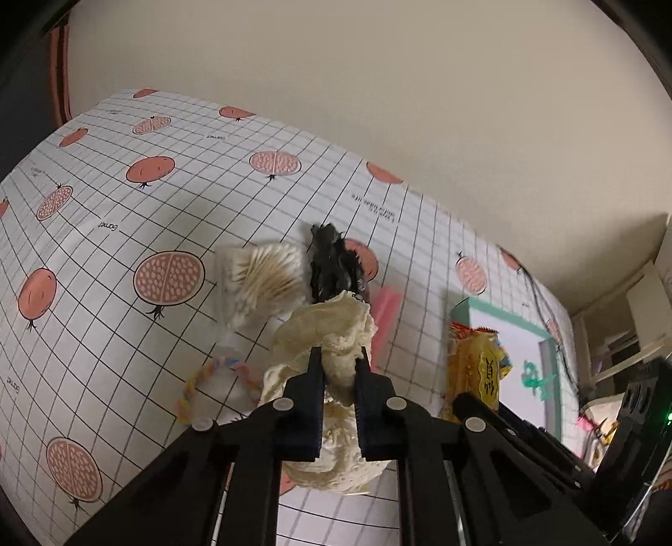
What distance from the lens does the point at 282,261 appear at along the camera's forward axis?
0.709 ft

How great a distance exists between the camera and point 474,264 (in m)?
0.363

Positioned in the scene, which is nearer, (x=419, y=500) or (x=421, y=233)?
(x=419, y=500)

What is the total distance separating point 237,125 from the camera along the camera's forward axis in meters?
0.361

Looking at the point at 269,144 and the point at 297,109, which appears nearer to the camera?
the point at 269,144

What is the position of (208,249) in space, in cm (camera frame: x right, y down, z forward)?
(-12.4, -2.4, 23.2)

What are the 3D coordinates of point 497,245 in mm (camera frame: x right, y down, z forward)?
(308, -57, 424)

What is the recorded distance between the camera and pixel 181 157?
288 mm

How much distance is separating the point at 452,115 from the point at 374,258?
0.289 meters

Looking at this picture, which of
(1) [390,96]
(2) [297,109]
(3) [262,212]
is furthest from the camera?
(2) [297,109]

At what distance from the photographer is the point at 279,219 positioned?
0.918 feet

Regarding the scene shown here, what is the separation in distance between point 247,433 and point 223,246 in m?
0.211

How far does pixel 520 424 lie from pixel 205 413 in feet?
0.771

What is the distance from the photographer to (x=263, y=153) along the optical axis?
338 mm

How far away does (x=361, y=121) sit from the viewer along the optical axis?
0.393m

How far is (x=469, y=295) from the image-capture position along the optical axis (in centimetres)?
32.2

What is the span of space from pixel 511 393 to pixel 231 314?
342mm

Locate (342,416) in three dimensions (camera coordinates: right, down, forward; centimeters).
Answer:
(0.3, 6.9, 11.2)

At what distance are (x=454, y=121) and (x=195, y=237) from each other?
0.415m

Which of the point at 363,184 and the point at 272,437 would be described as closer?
the point at 272,437

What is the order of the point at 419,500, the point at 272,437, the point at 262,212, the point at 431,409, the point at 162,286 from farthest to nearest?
the point at 262,212 → the point at 431,409 → the point at 162,286 → the point at 272,437 → the point at 419,500

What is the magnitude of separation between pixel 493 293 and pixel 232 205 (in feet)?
1.254

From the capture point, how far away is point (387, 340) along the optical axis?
24.4cm
